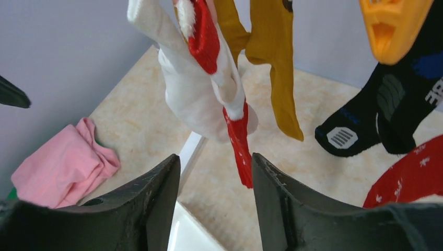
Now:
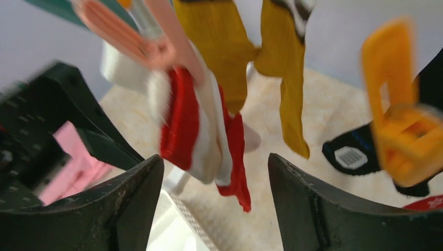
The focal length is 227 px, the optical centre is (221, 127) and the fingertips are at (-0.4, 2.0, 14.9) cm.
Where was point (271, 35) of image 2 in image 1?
[260, 14]
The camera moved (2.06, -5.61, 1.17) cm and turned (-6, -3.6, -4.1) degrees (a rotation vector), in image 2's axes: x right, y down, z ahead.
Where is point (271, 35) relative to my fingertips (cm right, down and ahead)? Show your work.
Same point in image 1: (260, 14)
Lens distortion: small
Without the rotation = (260, 14) rotated by (6, 3.6, 4.1) degrees = (287, -15)
Shift in y = -15 - 35 = -50 px
Pixels from centre = -15 - 127 = -142 px
Depth = (focal length * move down - pixels from centre * move ahead) / shift = (227 * (-5.61) - (-142) * 1.17) / (-50) = (-1273.47 - (-166.14)) / (-50) = -1107.33 / (-50) = 22.1 cm
Right of the camera = (x - centre x) * depth / focal length = (271 - 221) * 22.1 / 227 = 4.9 cm
Down from the camera = (y - centre y) * depth / focal length = (35 - 127) * 22.1 / 227 = -9.0 cm
Offset = (right, down, depth) - fingertips = (4.9, -9.0, 22.1) - (-0.4, 2.0, 14.9) = (5.3, -11.0, 7.2) cm
Between the fingers? no
